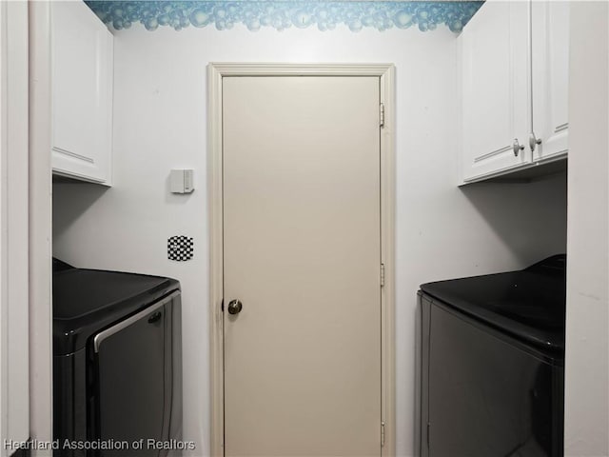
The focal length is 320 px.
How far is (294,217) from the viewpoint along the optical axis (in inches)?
56.8

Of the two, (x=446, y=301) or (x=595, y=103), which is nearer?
(x=595, y=103)

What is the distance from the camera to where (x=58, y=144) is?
1.12 meters

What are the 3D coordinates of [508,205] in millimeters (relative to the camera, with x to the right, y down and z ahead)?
(961, -110, 1501)

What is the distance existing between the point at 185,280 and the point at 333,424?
3.09 feet

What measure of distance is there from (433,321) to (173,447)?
120cm

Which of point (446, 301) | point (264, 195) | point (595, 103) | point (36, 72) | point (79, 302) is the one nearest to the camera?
point (595, 103)

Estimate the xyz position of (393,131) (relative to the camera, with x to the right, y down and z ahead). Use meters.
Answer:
(0.41, -0.44, 1.46)

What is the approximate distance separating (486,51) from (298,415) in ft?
5.65

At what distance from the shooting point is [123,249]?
4.82 ft

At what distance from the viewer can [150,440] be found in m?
1.11

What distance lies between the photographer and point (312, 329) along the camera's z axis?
4.75 ft

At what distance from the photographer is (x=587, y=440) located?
0.41 m

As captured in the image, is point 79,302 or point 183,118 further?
point 183,118

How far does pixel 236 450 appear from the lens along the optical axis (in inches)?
56.9

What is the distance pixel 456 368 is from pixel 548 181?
1011mm

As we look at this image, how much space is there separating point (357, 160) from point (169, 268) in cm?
99

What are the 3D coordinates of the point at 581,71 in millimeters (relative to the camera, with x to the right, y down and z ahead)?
(367, -207, 421)

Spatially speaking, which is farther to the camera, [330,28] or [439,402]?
[330,28]

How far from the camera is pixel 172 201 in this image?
1462mm

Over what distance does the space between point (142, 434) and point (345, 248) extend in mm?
1014

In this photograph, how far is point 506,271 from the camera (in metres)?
1.49

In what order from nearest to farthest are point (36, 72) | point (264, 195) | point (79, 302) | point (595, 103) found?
1. point (595, 103)
2. point (36, 72)
3. point (79, 302)
4. point (264, 195)
